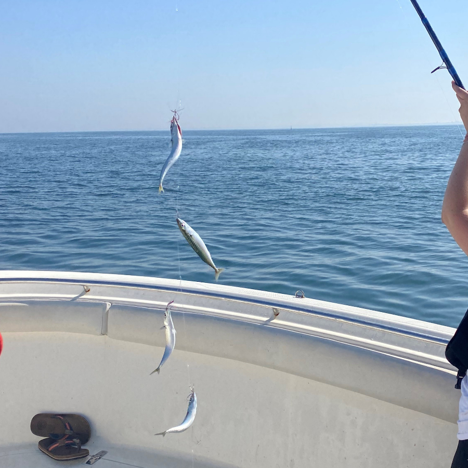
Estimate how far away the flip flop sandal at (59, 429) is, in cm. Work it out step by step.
Edge pixels: (31, 420), (91, 432)
True size ≈ 36.5 cm
Size in pixels = √((91 − 31)² + (432 − 420)²) = 61 px
Focal length ≈ 500 px
Distance from the camera = focal length × true size / size in pixels = 500 × 36.5 / 61 = 299.2 cm
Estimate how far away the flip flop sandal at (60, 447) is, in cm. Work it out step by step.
Edge pixels: (39, 448), (89, 450)
True size ≈ 29.2 cm
Size in pixels = √((89 − 39)² + (450 − 448)²) = 50 px
Distance from the camera = focal length × true size / size in pixels = 500 × 29.2 / 50 = 292.0 cm
